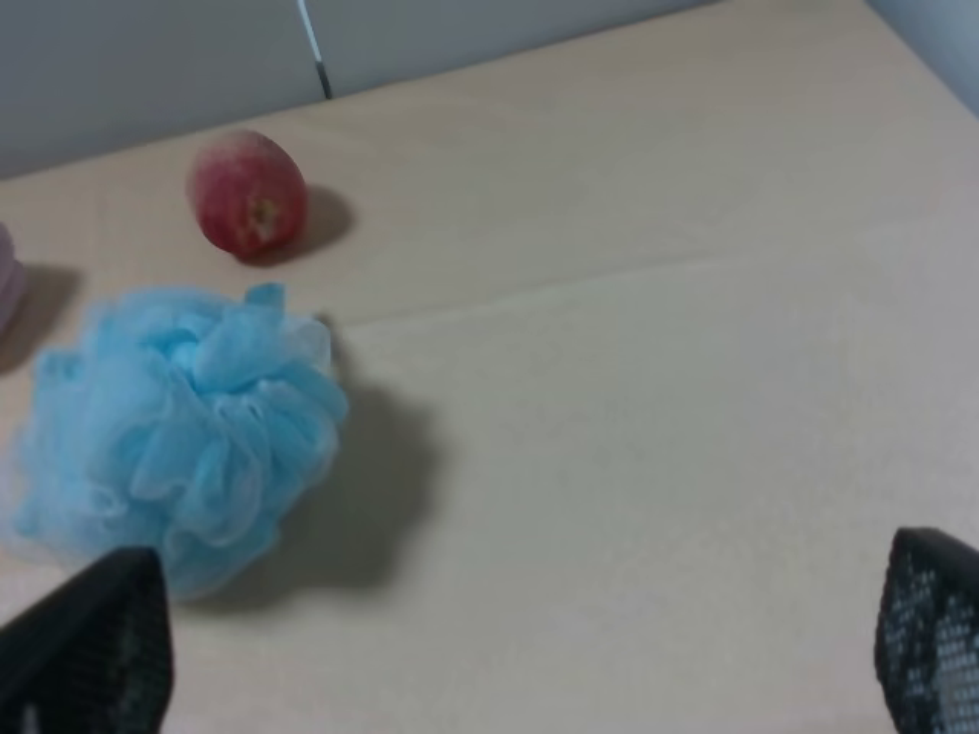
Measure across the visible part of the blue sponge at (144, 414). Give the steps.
True size: about 13.2 cm
Endpoints: (36, 380), (324, 472)
Size in the image = sqrt((324 - 36)^2 + (472 - 380)^2) = 302 px
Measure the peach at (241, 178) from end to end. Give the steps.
True size: about 6.9 cm
Endpoints: (226, 135), (268, 250)
Size in the image = sqrt((268 - 226)^2 + (250 - 135)^2) = 122 px
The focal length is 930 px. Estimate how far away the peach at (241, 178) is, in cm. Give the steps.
Depth = focal length * true size / size in the image = 930 * 6.9 / 122 = 52.6 cm
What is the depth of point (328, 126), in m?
0.65
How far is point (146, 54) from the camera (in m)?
0.63
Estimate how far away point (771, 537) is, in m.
0.42
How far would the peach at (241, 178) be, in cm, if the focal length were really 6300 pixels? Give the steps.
Depth = focal length * true size / size in the image = 6300 * 6.9 / 122 = 356.3 cm
